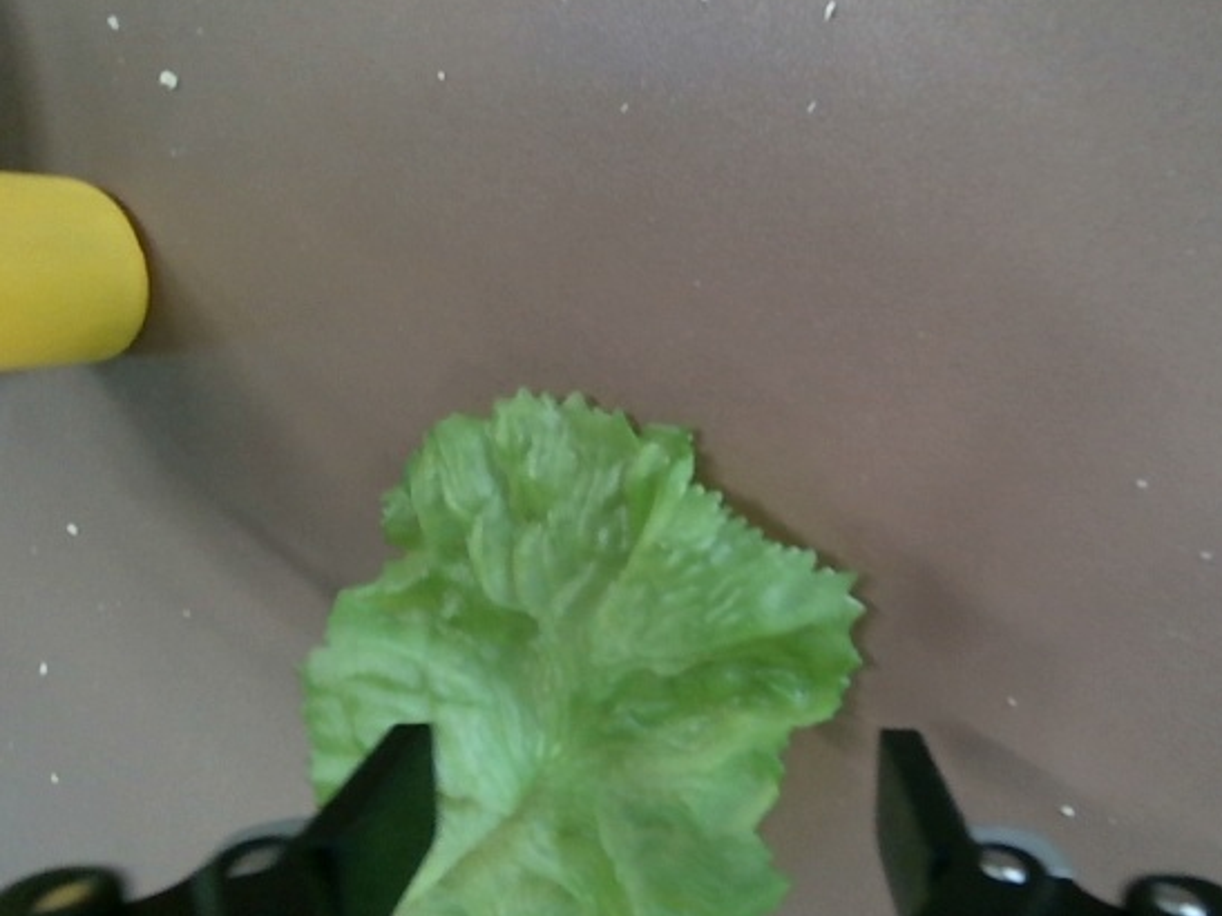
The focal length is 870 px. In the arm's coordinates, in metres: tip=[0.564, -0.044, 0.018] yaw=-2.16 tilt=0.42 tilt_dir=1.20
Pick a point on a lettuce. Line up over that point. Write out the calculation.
Lettuce: pixel (613, 655)
Where the gripper would land: (685, 732)
Gap right in the image ~ -0.016 m
Gap up in the image ~ 0.013 m
Image right, in the arm's axes = (cos(yaw), sin(yaw)) = (cos(-2.16), sin(-2.16)) = (-0.556, -0.831)
Image up, in the arm's axes = (-sin(yaw), cos(yaw)) = (0.831, -0.556)
Move = gap right * image right + gap up * image up = -0.016 * (-0.556, -0.831) + 0.013 * (0.831, -0.556) = (0.020, 0.006) m
New position = tip + move = (0.564, -0.044) + (0.020, 0.006) = (0.584, -0.038) m
Length of the move = sqrt(0.020**2 + 0.006**2) = 0.021 m
Lined up before moving (within 0.02 m)? 0.021 >= 0.02, so no
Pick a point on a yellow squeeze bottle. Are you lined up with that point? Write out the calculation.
Yellow squeeze bottle: pixel (72, 258)
Where the gripper would land: (685, 732)
Gap right in the image ~ -0.158 m
Gap up in the image ~ 0.095 m
Image right, in the arm's axes = (cos(yaw), sin(yaw)) = (cos(-2.16), sin(-2.16)) = (-0.556, -0.831)
Image up, in the arm's axes = (-sin(yaw), cos(yaw)) = (0.831, -0.556)
Move = gap right * image right + gap up * image up = -0.158 * (-0.556, -0.831) + 0.095 * (0.831, -0.556) = (0.167, 0.078) m
New position = tip + move = (0.564, -0.044) + (0.167, 0.078) = (0.731, 0.034) m
Length of the move = sqrt(0.167**2 + 0.078**2) = 0.184 m
Lined up (within 0.02 m)? 0.184 >= 0.02, so no
